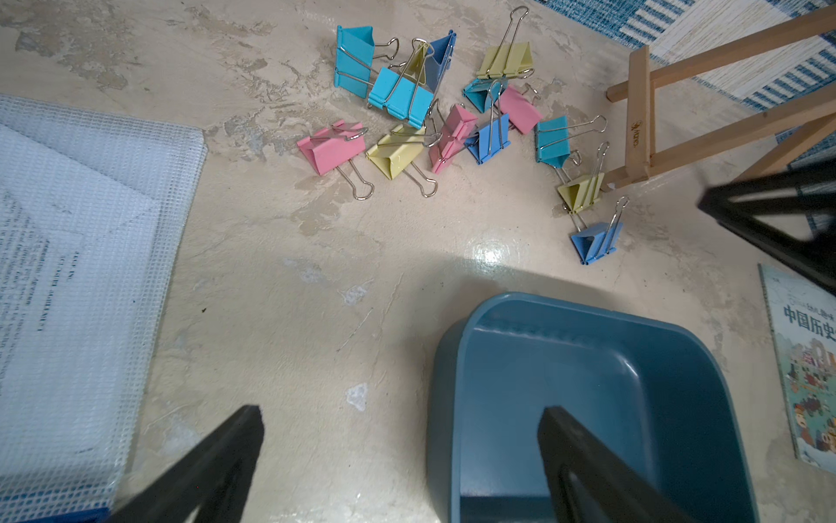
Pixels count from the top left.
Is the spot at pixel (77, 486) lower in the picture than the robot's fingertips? Yes.
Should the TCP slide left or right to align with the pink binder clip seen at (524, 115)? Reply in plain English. To grasp the pink binder clip seen at (524, 115), the jaws have to slide right.
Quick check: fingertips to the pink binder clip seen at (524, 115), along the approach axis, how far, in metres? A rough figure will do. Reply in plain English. Only counting the approach direction, the pink binder clip seen at (524, 115) is forward of the fingertip plane by 0.29 metres.
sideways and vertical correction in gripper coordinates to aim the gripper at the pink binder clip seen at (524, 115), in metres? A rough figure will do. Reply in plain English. The in-plane displacement from the gripper axis to the pink binder clip seen at (524, 115) amounts to 0.13 metres right and 0.07 metres up.
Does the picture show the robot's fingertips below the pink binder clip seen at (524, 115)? Yes.
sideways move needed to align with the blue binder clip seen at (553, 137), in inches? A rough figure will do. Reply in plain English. The off-center distance of the blue binder clip seen at (553, 137) from the gripper centerline is 7 inches right.
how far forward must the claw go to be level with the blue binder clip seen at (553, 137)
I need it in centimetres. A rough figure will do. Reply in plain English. Along where the gripper points, the separation between its tips and the blue binder clip seen at (553, 137) is 29 centimetres.
